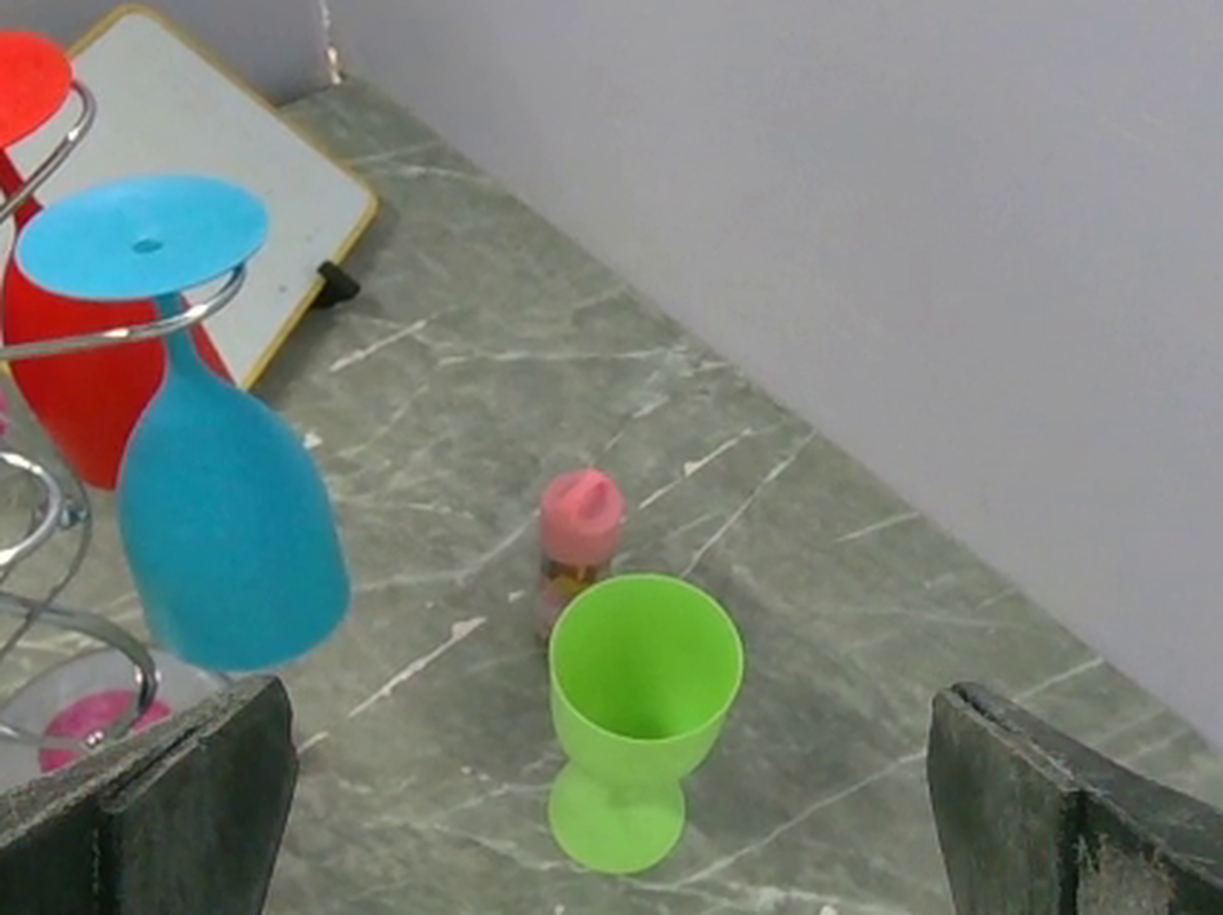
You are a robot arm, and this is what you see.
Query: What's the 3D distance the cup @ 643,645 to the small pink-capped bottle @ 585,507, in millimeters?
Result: That's roughly 84 mm.
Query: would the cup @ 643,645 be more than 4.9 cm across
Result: Yes.
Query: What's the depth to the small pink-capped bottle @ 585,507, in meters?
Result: Roughly 0.572 m.
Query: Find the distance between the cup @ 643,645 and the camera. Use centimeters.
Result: I'd estimate 52.9 cm.
